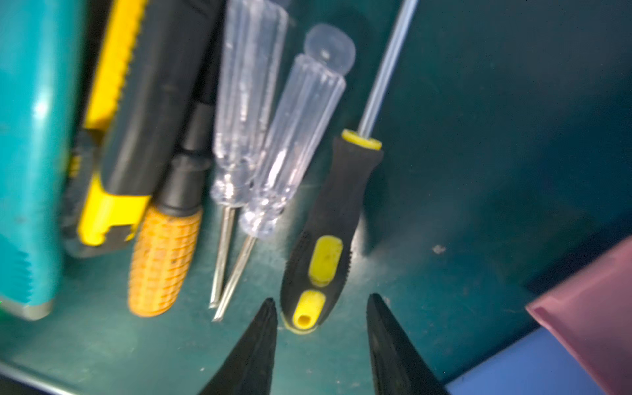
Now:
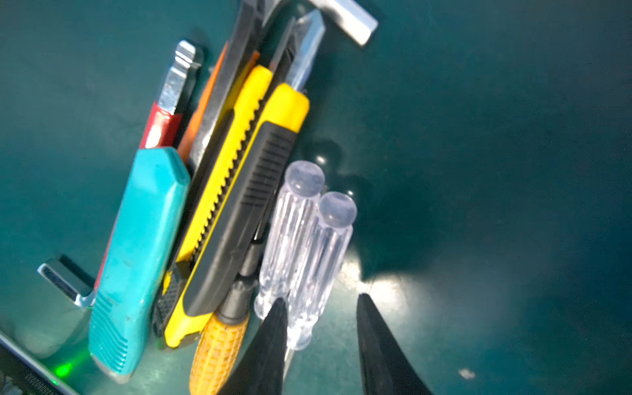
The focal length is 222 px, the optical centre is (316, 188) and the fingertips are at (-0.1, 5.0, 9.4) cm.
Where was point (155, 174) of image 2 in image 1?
out of view
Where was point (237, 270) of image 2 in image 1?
[177, 134]
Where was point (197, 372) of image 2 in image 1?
[137, 282]
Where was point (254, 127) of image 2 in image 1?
out of view
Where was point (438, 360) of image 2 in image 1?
[411, 243]
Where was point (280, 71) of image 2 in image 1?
out of view
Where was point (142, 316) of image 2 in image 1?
[45, 218]
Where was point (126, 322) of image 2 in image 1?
[19, 227]
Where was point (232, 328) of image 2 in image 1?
[179, 220]
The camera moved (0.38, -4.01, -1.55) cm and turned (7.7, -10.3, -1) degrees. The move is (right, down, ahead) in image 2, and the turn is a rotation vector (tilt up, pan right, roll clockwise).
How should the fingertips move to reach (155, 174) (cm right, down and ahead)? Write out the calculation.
Same point in image 1: out of view, so can't triangulate
Estimated depth ≈ 8.5 cm
Right of the camera = (x - centre x) * depth / focal length = (155 - 316) * 8.5 / 222 = -6.2 cm
Down from the camera = (y - centre y) * depth / focal length = (174 - 188) * 8.5 / 222 = -0.5 cm
Offset = (right, down, depth) - fingertips = (-6.2, -0.5, 8.5) - (-0.1, 5.0, 9.4) = (-6.1, -5.5, -0.9) cm
If I closed now, would that point be between the fingertips? no
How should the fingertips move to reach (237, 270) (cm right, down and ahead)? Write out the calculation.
Same point in image 1: (177, 134)
Lens distortion: small
With the camera's turn undone = (177, 134) rotated by (-7.7, 10.3, 1) degrees = (230, 166)
Parallax in y = 166 - 270 = -104 px
Pixels from centre = 166 - 188 = -22 px
Depth = (focal length * move down - pixels from centre * move ahead) / parallax = (222 * (-4.01) - (-22) * (-1.55)) / (-104) = (-890.22 - 34.1) / (-104) = -924.32 / (-104) = 8.9 cm
Right of the camera ≈ -3.2 cm
Down from the camera ≈ 3.1 cm
Offset = (right, down, depth) - fingertips = (-3.2, 3.1, 8.9) - (-0.1, 5.0, 9.4) = (-3.1, -1.9, -0.5) cm
If I closed now, would that point be between the fingertips? no
